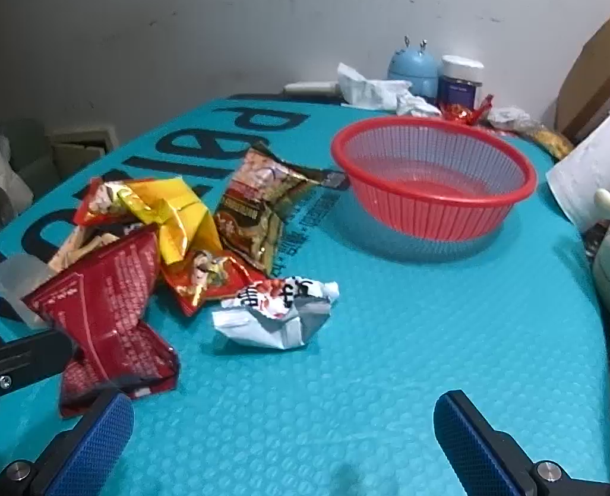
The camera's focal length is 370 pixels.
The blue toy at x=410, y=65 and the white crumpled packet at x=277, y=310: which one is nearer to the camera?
white crumpled packet
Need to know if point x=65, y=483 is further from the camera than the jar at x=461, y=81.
nope
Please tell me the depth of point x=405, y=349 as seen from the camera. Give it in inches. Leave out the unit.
8.1
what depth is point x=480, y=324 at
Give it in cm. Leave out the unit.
21.5
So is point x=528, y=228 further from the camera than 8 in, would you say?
yep
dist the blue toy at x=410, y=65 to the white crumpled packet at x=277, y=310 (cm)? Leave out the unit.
47.5
